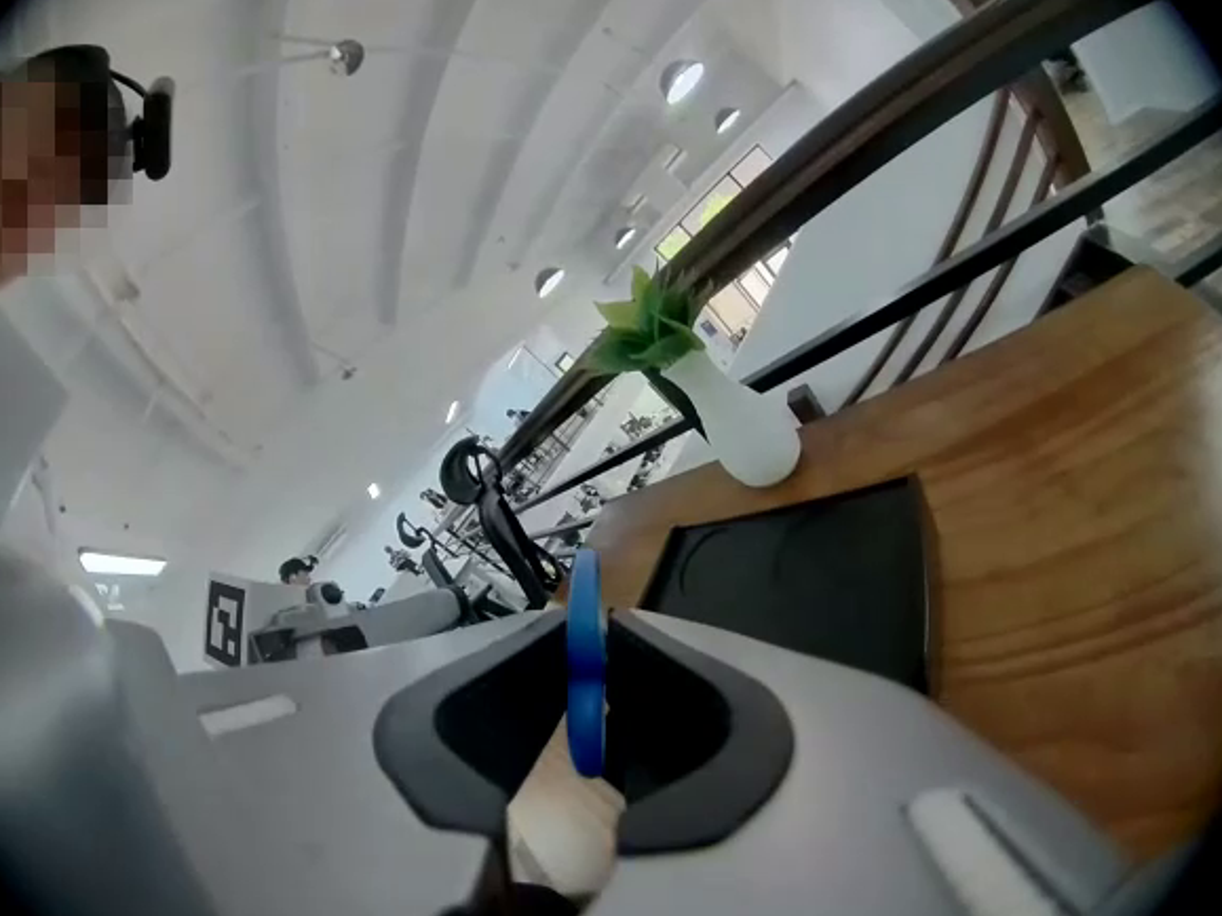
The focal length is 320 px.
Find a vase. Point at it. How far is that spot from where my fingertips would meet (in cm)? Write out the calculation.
Where the fingertips would meet: at (573, 605), depth: about 10.7 cm
Vase: at (750, 431), depth: about 35.1 cm
Ahead = object depth - fingertip depth = 35.1 - 10.7 = 24.4 cm
Right of the fingertips: about 19.1 cm
Down from the fingertips: about -8.0 cm
Distance = sqrt(ahead^2 + right^2 + down^2) = sqrt(24.4^2 + 19.1^2 + (-8.0)^2) = 32.0 cm
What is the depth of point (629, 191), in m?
4.85
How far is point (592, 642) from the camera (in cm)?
9.1
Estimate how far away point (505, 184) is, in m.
3.34
